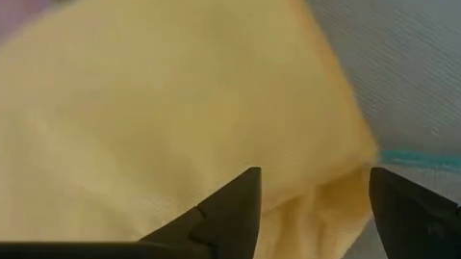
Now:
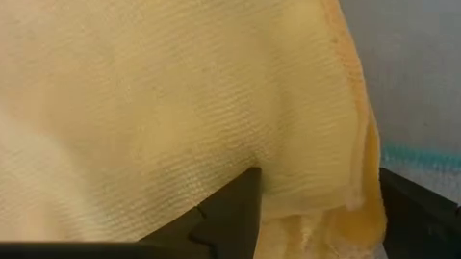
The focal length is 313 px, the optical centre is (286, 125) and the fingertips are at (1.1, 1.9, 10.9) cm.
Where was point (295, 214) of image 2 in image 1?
[296, 196]
